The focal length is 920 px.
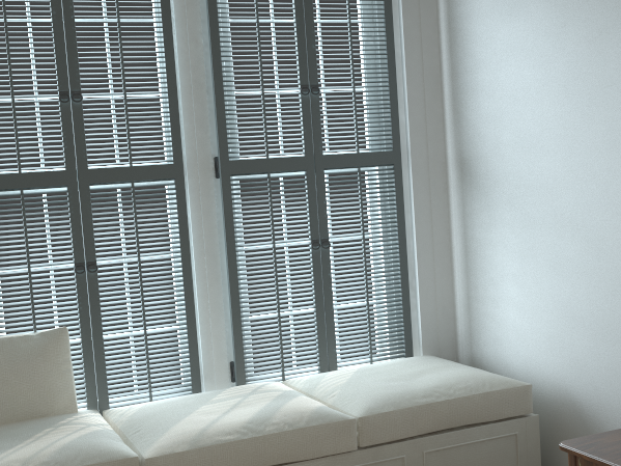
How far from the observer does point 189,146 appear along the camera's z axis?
152 inches

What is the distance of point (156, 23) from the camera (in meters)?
3.81

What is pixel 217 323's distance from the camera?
3.93 m

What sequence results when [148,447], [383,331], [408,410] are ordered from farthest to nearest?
[383,331], [408,410], [148,447]

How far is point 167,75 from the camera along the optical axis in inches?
148

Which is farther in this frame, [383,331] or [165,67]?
[383,331]

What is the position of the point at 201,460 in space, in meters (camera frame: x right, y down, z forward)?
(-0.36, 0.76, 3.05)

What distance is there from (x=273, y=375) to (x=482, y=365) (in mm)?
957

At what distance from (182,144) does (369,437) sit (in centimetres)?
145

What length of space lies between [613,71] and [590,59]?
128 mm

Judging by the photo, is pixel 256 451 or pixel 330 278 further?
pixel 330 278

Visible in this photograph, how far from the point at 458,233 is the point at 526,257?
513mm

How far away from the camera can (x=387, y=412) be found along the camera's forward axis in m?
3.35

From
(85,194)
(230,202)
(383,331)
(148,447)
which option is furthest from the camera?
(383,331)

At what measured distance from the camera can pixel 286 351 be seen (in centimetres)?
401

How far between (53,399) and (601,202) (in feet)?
7.11

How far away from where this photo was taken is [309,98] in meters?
4.01

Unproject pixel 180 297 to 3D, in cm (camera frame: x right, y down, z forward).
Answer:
(-55, 27, 391)

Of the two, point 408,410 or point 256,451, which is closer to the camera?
point 256,451

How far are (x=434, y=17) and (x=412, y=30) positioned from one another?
5.3 inches

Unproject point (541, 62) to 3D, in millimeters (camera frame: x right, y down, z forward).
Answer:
(899, -660, 3593)

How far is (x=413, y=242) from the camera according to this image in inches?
169

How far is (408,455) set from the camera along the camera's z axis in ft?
11.2
